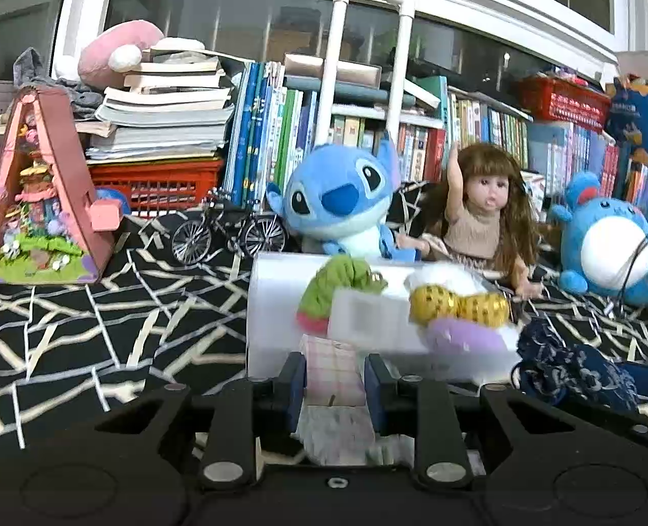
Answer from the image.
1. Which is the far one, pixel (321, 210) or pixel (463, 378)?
pixel (321, 210)
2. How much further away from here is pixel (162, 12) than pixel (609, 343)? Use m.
roughly 0.273 m
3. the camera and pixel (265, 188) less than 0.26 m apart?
no
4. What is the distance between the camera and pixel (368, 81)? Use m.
roughly 0.580 m
